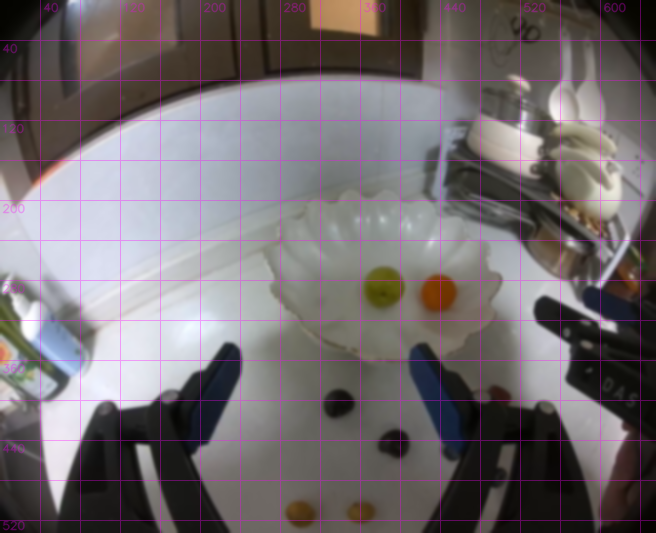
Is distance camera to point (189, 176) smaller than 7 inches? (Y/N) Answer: N
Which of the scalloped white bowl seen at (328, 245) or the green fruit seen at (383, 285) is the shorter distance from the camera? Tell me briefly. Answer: The green fruit is nearer the lens.
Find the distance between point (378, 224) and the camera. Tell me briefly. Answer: I'd estimate 14.9 inches.
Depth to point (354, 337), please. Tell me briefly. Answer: Its depth is about 10.6 inches.
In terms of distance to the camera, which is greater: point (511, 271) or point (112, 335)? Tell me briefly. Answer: Probably point (511, 271).
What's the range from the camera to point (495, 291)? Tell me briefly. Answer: About 9.4 inches from the camera.
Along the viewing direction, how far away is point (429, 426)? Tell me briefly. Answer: Its depth is about 8.1 inches.
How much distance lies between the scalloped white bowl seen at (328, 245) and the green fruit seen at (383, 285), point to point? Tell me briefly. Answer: Around 4.8 inches, point to point.
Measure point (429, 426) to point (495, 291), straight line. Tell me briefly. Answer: Roughly 6.4 inches.
